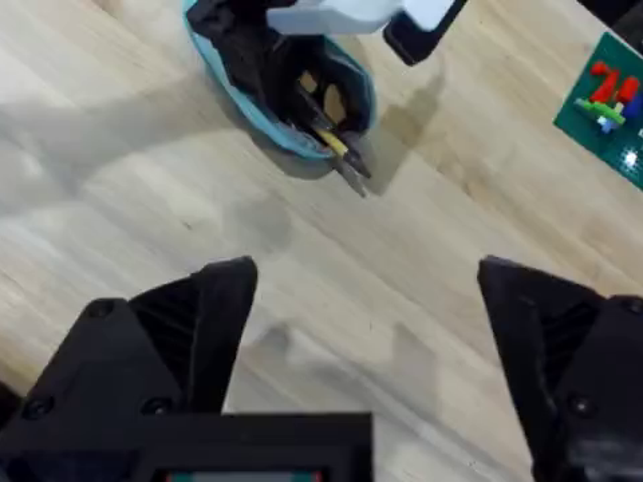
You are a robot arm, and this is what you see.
**How far does the bag at (265, 121) lie from the point of view of this shot? Answer in millimeters.**
455 millimeters

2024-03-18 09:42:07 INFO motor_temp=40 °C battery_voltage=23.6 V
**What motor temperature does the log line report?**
The log line reports a motor temperature of 40 °C.

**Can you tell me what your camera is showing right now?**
I see a pale wooden surface with an open blue-edged pouch or container holding tools near the top, a green board with small colorful pieces in the upper right corner, and black gripper fingers at the bottom.

**What distance is the point at (54, 71) from the camera at? Answer in millimeters.**
496 millimeters

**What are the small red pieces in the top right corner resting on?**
A green board

**Taking depth into account, what's the distance between the bag at (265, 121) and the point at (410, 230)? Answer in millimeters.**
187 millimeters

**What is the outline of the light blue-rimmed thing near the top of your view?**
A long, rounded oval

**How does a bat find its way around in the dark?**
Most bats use echolocation, making high-pitched calls and listening for the echoes.

